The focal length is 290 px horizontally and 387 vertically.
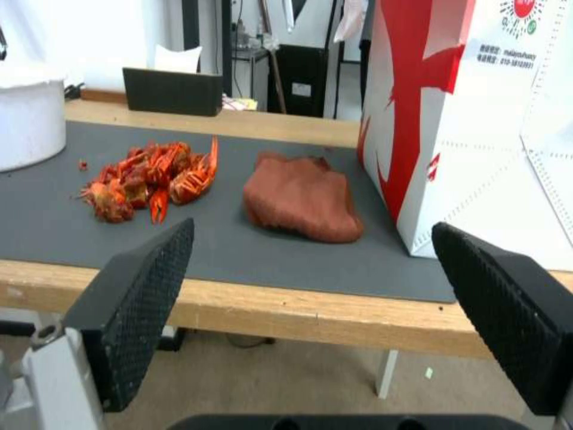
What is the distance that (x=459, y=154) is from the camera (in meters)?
0.29

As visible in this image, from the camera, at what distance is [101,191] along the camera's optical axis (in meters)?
0.34

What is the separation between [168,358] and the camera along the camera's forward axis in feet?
3.70

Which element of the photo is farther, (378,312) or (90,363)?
(378,312)

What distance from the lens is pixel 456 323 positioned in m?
0.26

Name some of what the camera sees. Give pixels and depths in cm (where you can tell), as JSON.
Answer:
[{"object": "small round red-and-green logo", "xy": [520, 9]}, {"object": "takeout bag", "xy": [477, 120], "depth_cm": 28.4}]

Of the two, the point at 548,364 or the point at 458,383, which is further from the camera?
the point at 458,383

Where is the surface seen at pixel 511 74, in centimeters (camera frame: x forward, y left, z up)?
(27.3, -20.9, 10.0)

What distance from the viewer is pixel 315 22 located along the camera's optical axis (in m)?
2.57

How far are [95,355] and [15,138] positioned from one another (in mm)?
524

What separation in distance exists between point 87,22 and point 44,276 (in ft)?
2.52

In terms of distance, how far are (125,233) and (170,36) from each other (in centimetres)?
80.2

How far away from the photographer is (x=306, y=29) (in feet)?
8.52

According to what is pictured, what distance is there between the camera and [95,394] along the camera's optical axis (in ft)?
0.22

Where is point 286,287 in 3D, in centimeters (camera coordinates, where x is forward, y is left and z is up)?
(27.4, 0.2, -5.1)

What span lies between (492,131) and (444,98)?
61mm

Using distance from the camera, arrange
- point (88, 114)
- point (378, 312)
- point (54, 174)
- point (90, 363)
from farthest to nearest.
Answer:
1. point (88, 114)
2. point (54, 174)
3. point (378, 312)
4. point (90, 363)

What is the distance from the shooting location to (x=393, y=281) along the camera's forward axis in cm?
29.2
